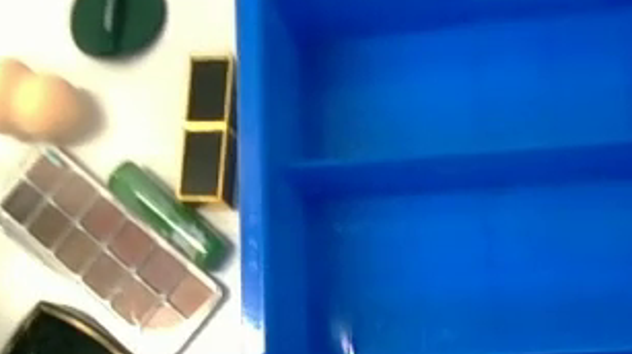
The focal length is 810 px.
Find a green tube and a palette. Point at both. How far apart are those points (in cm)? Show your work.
Green tube: at (134, 184), depth: about 40.2 cm
Palette: at (153, 297), depth: about 40.2 cm
Offset in the image plane: about 5.7 cm
Depth offset = 40.2 - 40.2 = 0.0 cm
Distance = sqrt(offset in the image plane^2 + depth offset^2) = sqrt(5.7^2 + 0.0^2) = 5.7 cm
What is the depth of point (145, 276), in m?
0.404
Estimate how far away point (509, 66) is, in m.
0.385
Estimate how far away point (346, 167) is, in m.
0.339
